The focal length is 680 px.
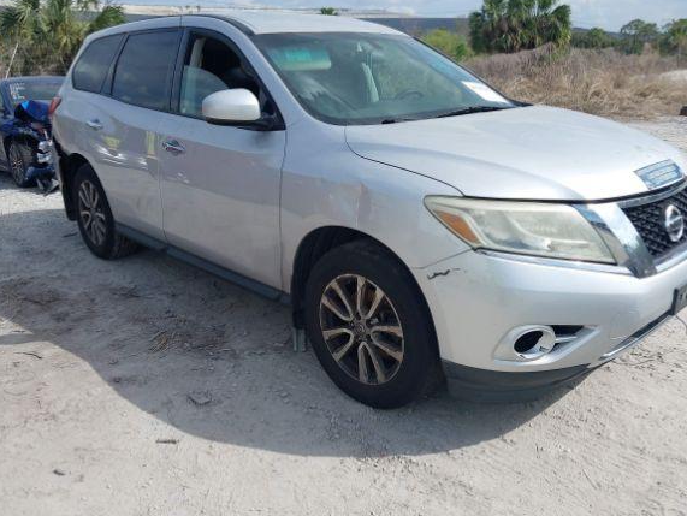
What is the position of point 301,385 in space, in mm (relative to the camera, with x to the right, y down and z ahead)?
(-220, 668, 3569)

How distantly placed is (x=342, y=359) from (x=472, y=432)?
0.71 m

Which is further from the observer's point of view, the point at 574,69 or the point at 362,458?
the point at 574,69

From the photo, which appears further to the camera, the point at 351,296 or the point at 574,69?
the point at 574,69

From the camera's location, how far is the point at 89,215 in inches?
221

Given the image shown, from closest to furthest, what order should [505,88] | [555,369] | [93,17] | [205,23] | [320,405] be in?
[555,369] < [320,405] < [205,23] < [505,88] < [93,17]

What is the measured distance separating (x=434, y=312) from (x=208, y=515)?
3.89 ft

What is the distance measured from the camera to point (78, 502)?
273 cm

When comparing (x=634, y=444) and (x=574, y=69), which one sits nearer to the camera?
(x=634, y=444)

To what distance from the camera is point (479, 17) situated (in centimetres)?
3284

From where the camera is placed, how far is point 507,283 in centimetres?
257

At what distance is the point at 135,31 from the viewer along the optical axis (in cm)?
490

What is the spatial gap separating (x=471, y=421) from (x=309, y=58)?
2.10m

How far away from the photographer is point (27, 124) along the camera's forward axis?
27.9ft

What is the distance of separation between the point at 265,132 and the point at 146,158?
4.09 feet

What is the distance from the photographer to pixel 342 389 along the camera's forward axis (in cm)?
341

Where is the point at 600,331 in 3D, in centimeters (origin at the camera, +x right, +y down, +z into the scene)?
(102, 29, 267)

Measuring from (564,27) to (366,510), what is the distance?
31207 millimetres

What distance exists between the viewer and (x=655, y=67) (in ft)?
70.3

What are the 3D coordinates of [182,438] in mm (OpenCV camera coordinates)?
(-739, 828, 3141)

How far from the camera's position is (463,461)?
292cm

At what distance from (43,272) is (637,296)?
179 inches

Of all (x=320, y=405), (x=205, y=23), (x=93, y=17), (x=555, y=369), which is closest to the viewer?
(x=555, y=369)
